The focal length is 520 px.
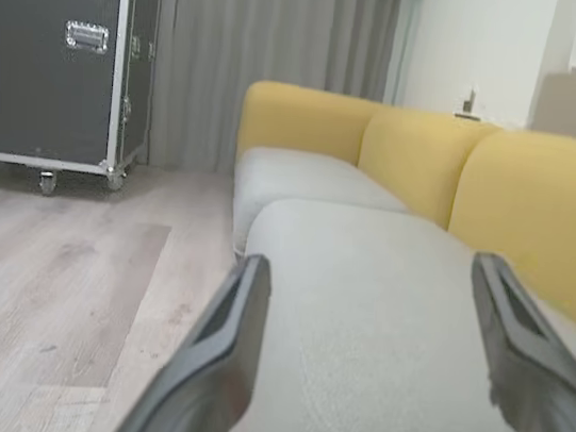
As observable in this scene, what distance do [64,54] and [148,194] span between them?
749 mm

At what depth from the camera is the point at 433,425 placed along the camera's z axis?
527mm

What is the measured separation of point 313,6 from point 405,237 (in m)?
2.619

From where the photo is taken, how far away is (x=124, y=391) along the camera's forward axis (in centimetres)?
110.0

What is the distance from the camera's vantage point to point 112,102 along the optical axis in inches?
92.25

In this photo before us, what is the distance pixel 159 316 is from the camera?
146.1 cm

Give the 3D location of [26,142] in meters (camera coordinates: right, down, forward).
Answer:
(-1.082, -0.309, 2.345)

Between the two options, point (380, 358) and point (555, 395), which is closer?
point (555, 395)

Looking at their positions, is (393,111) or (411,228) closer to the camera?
(411,228)

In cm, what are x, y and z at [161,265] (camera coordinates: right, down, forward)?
(-41.8, 16.7, 182.6)

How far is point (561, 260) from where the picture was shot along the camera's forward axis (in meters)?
1.017

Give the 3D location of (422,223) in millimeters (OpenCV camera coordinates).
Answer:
(386, 22, 1466)

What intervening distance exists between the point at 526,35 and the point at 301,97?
3.848 ft

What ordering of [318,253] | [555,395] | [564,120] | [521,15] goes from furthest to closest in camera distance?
1. [521,15]
2. [564,120]
3. [318,253]
4. [555,395]

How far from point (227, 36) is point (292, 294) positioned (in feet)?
9.437

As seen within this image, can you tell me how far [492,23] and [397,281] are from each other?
167.1cm

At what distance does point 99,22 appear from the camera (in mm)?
2261

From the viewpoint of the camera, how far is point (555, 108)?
163.3 cm

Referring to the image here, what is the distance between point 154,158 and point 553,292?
2914 millimetres

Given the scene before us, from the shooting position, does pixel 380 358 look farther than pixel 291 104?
No

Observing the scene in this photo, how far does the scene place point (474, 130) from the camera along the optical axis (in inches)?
63.89

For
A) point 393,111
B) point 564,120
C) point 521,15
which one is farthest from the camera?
point 393,111

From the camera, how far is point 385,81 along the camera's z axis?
359.3 centimetres
